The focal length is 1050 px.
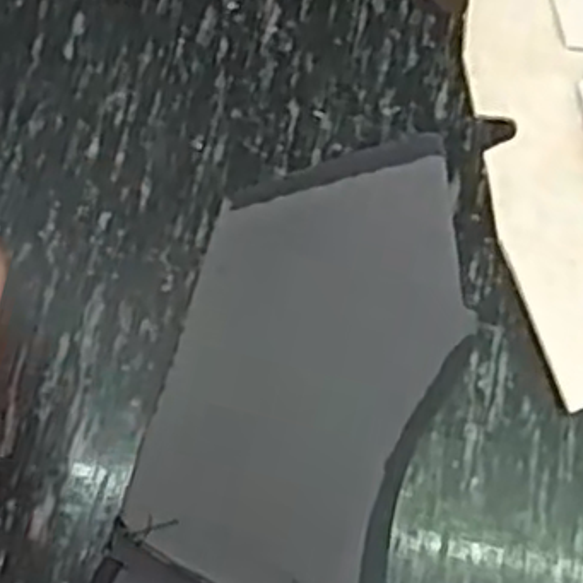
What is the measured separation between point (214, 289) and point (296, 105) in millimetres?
66

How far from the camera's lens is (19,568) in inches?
10.80

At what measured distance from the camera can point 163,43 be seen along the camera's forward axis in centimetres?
32.5

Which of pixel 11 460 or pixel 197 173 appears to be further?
pixel 197 173

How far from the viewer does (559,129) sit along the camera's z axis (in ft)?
1.067

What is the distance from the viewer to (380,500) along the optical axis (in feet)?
0.938

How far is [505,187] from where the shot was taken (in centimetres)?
31.9

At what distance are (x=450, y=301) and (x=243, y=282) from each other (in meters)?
0.060

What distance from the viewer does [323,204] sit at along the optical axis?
0.305m

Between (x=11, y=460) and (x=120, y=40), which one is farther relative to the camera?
(x=120, y=40)

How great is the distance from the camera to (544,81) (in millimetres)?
328

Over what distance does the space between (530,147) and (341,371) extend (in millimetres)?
93

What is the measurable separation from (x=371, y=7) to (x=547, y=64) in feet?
0.193

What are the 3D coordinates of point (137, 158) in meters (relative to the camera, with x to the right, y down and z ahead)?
(-0.046, -0.040, 0.313)

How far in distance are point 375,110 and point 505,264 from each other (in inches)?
2.46

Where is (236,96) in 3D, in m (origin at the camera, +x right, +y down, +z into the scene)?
(-0.017, -0.060, 0.322)

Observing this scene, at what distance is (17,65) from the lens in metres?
0.317

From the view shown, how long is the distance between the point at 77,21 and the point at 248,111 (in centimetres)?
6.1

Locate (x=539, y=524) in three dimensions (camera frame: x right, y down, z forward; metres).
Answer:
(0.068, 0.063, 0.291)

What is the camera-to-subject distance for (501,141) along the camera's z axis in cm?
32.4
